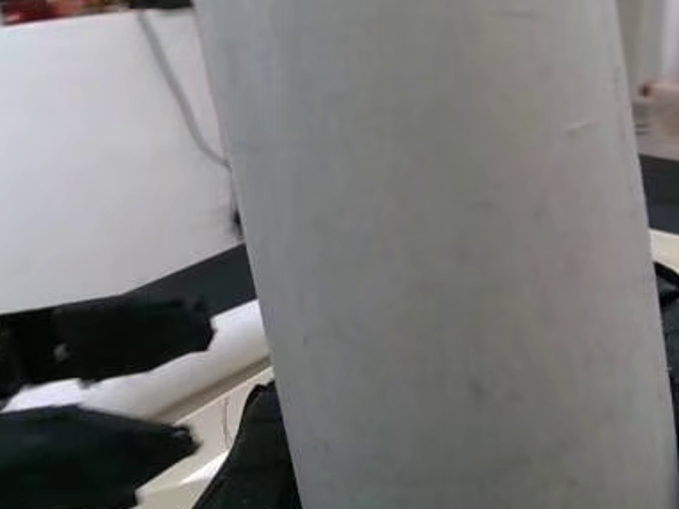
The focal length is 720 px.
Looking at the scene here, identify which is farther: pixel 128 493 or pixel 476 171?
pixel 128 493

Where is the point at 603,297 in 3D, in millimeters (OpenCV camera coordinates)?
(21, 3, 56)

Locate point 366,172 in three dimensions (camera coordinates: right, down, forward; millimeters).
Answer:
(2, -6, 55)

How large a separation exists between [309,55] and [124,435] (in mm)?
130

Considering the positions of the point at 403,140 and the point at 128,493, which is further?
the point at 128,493

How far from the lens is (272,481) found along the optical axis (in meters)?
0.07

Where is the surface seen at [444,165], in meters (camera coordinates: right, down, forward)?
(0.008, -0.007, 0.053)

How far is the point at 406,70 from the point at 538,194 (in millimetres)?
14

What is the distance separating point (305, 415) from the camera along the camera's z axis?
6.2 cm

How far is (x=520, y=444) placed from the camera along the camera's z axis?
54 millimetres

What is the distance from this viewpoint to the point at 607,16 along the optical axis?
5.9 cm

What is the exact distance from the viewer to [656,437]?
0.06 m

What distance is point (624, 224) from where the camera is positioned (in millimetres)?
58

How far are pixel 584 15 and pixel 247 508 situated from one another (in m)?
0.05

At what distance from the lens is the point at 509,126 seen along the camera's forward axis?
0.176 ft

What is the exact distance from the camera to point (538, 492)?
0.180 feet

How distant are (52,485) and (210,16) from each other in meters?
0.13

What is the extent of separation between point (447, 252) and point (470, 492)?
1.9 centimetres

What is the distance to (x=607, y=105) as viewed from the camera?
5.8cm
